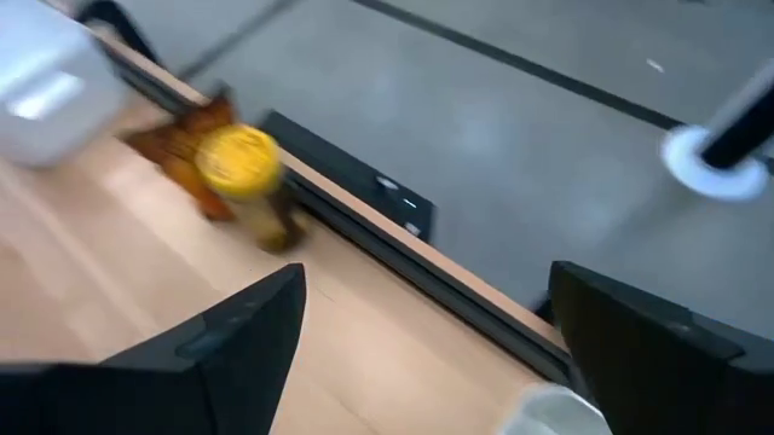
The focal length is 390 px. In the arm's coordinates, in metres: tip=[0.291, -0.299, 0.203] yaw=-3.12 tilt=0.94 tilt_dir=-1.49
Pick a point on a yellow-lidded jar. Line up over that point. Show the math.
Yellow-lidded jar: at (237, 162)
Going straight down, the gripper lands at: (422, 395)
Offset right in the picture ≈ -0.112 m
Offset up in the picture ≈ 0.119 m
Picture right, in the arm's axes = (cos(yaw), sin(yaw)) = (cos(-3.12), sin(-3.12)) = (-1.000, -0.022)
Picture up, in the arm's axes = (-sin(yaw), cos(yaw)) = (0.022, -1.000)
Move = offset right × picture right + offset up × picture up = -0.112 × (-1.000, -0.022) + 0.119 × (0.022, -1.000) = (0.115, -0.117) m
Goal = tip + move = (0.291, -0.299) + (0.115, -0.117) = (0.406, -0.416) m
Length of the move = √(0.115² + (-0.117)²) = 0.164 m
Already lined up (within 0.02 m)? 0.164 ≥ 0.02, so no
